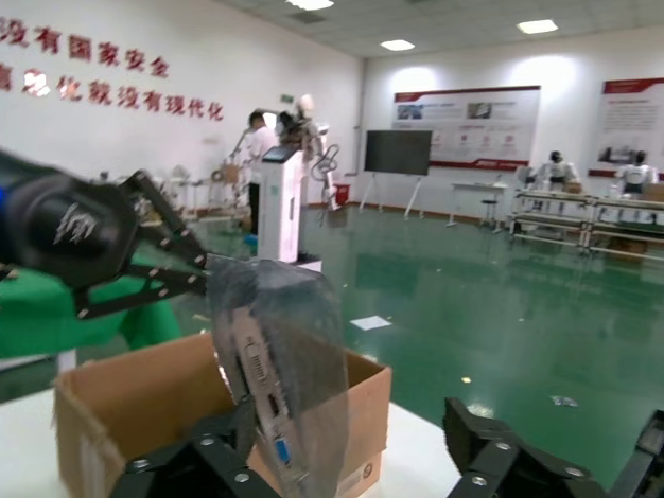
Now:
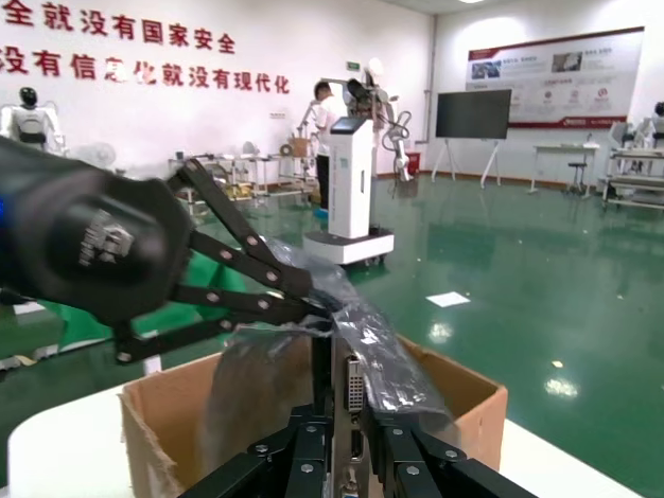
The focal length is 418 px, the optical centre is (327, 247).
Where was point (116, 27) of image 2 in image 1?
[38, 39]
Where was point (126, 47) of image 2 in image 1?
[49, 60]
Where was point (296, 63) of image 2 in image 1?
[231, 91]
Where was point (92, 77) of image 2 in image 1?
[7, 88]
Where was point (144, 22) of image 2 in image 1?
[71, 38]
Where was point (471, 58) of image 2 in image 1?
[397, 100]
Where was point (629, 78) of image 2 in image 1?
[530, 129]
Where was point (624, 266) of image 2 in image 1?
[526, 293]
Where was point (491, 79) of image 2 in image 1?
[414, 121]
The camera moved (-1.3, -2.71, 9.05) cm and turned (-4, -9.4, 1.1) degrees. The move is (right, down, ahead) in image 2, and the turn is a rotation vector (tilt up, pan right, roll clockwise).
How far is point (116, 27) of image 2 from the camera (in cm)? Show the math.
Same point in image 1: (38, 39)
Lens distortion: small
With the camera's turn undone = (38, 39) rotated by (4, 9.4, -1.1) degrees = (118, 28)
Disparity in x = 118 − 116 = 2 px, too small to triangulate
Depth ≈ 472.5 cm
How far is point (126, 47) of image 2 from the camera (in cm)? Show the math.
Same point in image 1: (49, 60)
Lens distortion: small
With the camera's turn undone = (49, 60) rotated by (4, 9.4, -1.1) degrees = (129, 47)
Disparity in x = 129 − 126 = 3 px, too small to triangulate
Depth ≈ 482.7 cm
